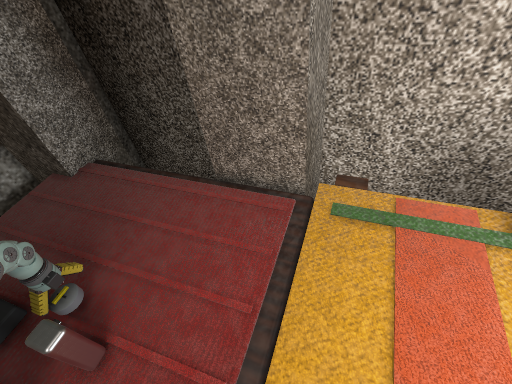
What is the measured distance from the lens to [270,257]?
32.56 inches

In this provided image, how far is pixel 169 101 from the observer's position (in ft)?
5.180

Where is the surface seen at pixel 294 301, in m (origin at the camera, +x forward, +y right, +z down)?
(0.691, 0.099, 0.281)

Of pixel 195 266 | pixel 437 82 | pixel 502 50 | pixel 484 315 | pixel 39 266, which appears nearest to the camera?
pixel 484 315

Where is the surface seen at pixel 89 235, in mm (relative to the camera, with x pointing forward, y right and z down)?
(971, -601, 157)

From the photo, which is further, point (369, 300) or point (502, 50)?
point (502, 50)

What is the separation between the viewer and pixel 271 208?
95.5 centimetres

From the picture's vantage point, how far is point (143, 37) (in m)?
1.336

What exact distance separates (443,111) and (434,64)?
0.689 ft

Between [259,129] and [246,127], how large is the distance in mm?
46

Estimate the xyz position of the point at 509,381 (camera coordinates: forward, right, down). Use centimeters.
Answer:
(52.9, 49.8, 37.2)

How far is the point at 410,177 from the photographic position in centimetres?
140.0

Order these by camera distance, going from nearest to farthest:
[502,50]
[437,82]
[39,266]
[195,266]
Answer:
[39,266] < [195,266] < [502,50] < [437,82]

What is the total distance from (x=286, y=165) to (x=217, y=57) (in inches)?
16.20

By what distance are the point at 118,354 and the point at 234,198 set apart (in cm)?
57.3

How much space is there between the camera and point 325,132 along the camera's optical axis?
1.377 meters

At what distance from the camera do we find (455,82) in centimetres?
102.9

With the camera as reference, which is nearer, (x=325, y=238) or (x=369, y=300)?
(x=369, y=300)

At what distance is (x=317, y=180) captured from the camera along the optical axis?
1.390 m

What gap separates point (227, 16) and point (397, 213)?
2.399ft

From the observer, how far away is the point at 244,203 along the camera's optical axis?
3.242 feet

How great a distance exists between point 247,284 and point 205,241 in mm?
213

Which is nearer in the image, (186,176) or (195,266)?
(195,266)
